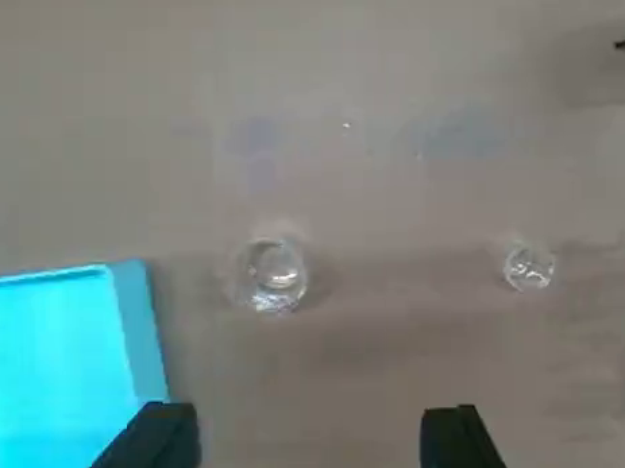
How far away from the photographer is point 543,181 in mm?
557

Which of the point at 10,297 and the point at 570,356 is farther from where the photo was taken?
the point at 10,297

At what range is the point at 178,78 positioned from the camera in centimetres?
57.5

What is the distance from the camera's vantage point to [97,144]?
0.590 m

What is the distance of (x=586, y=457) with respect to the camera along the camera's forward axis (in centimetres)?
59.0

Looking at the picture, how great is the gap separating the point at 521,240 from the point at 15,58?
1.921 feet

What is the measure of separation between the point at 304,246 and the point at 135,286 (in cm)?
18.4

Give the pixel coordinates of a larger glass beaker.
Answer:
[270, 270]

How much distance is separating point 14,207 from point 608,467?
75.3 centimetres

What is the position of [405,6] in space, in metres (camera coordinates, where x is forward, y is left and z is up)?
(0.548, -0.098, 0.239)

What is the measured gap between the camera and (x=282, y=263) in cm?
58.9

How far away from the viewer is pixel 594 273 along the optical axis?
56.5 cm

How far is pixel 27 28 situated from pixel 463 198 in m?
0.503

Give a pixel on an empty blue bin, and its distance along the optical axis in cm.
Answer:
(33, 367), 62.8 cm

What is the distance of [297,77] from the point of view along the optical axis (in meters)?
0.565

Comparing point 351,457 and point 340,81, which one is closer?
point 340,81

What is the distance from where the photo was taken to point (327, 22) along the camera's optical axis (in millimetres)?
556

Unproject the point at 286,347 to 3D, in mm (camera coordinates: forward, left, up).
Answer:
(601, 29, -131)

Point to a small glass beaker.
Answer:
(531, 267)
